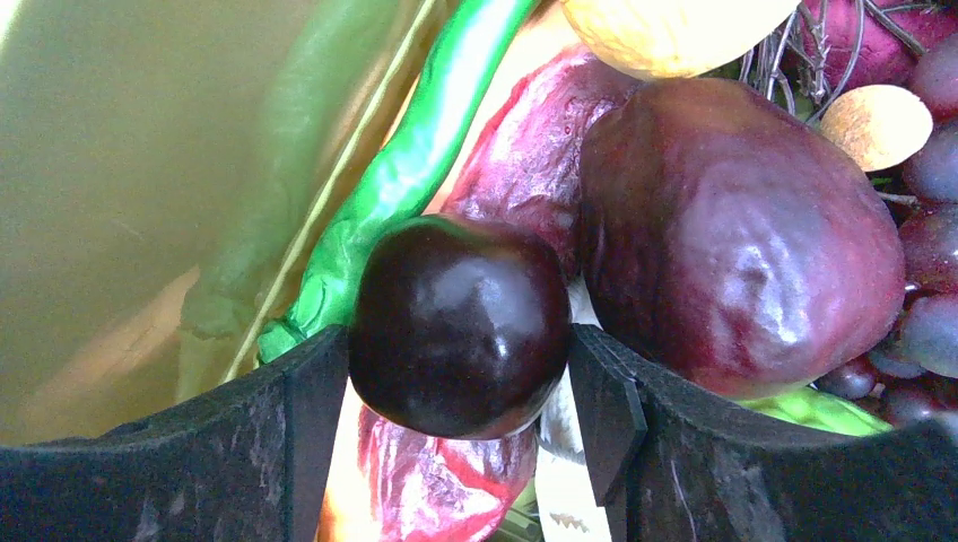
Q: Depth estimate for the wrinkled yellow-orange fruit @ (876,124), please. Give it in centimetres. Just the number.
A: 10.8
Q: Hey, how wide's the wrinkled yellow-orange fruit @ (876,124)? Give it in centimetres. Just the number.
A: 2.0
